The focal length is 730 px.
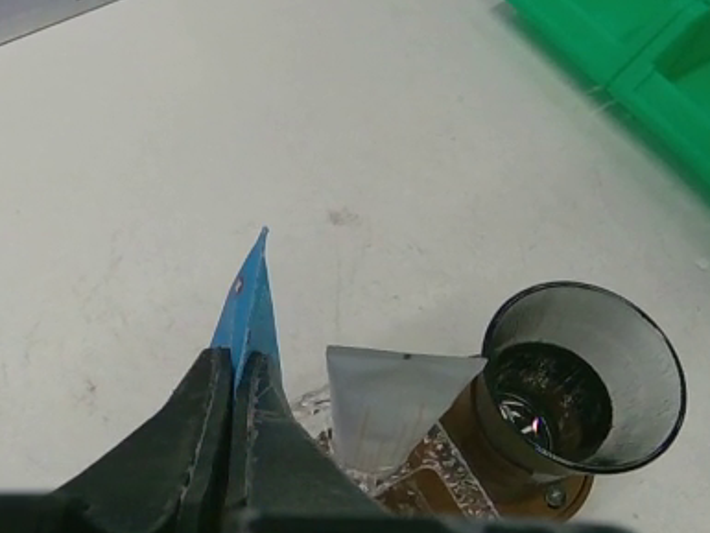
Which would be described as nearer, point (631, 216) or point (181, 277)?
point (181, 277)

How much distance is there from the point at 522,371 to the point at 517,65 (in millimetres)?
297

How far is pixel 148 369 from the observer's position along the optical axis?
0.418 metres

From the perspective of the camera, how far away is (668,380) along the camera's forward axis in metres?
0.314

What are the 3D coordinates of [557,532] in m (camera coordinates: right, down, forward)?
(0.009, 0.012, 0.033)

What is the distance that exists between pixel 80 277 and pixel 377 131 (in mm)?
231

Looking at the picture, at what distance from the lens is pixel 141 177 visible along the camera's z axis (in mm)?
481

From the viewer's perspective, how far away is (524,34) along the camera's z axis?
59.2cm

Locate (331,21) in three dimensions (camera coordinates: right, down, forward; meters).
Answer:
(-0.020, -0.192, 0.574)

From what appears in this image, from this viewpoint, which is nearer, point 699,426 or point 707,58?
point 699,426

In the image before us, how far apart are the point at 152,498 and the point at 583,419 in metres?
0.320

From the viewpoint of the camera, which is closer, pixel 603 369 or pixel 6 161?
pixel 603 369

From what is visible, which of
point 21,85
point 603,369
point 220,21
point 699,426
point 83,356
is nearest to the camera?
point 603,369

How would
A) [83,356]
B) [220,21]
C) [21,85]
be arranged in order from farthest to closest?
1. [220,21]
2. [21,85]
3. [83,356]

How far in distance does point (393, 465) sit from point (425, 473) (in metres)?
0.016

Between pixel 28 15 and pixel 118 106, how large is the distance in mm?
129

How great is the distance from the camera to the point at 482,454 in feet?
1.112

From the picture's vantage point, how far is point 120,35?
0.541 metres

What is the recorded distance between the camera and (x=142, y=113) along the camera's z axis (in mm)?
508

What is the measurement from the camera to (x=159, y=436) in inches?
3.68

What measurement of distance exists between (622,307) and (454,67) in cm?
29.7

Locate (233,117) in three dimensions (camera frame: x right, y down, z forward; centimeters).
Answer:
(-8.8, -10.7, 51.7)

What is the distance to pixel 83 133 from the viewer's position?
19.41 inches
